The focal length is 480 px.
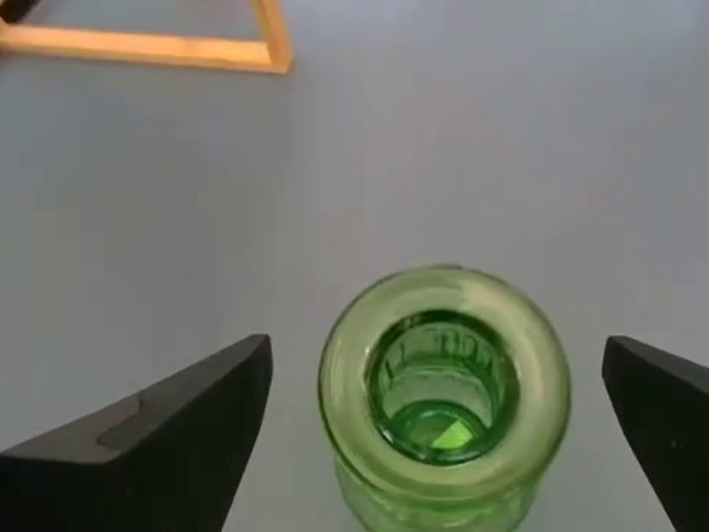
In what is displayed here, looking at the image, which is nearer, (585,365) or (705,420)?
(705,420)

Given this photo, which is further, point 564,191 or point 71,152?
point 71,152

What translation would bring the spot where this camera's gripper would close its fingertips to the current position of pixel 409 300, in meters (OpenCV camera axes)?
(-0.006, -0.012, 0.001)

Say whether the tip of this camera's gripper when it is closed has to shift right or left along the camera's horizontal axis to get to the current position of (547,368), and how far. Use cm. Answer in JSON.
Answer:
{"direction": "right", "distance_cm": 2.3}

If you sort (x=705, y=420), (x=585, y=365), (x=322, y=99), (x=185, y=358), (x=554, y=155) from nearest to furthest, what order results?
(x=705, y=420), (x=585, y=365), (x=185, y=358), (x=554, y=155), (x=322, y=99)

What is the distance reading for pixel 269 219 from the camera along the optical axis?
28.5 cm

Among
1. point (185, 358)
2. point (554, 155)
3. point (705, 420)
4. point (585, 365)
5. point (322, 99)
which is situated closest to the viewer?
point (705, 420)

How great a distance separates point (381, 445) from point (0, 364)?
9.85 inches

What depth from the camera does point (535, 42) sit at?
0.330 metres

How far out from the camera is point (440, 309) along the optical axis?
0.108m

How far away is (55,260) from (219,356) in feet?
0.820

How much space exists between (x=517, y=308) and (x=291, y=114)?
10.17 inches

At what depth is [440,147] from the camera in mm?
294

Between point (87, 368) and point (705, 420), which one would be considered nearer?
point (705, 420)

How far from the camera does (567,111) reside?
0.968 ft

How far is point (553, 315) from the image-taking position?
0.231m

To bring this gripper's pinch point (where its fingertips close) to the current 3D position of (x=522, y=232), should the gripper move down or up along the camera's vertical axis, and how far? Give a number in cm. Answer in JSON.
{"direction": "up", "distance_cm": 3.9}

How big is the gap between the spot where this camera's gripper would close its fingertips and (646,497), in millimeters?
150

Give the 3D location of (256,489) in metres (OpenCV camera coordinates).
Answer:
(-0.043, 0.098, 0.211)

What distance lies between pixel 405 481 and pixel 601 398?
153 millimetres

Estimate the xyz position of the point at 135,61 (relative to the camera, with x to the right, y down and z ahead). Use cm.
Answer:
(-16.5, -15.5, 37.5)

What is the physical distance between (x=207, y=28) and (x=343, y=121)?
0.157 metres

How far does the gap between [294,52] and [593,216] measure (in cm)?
24.1

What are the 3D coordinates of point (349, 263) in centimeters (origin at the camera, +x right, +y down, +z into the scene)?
(-0.2, -0.1, 26.2)

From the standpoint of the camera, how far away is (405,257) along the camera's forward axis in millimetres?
259

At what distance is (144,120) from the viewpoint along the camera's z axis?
13.45 inches

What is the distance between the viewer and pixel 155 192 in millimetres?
307
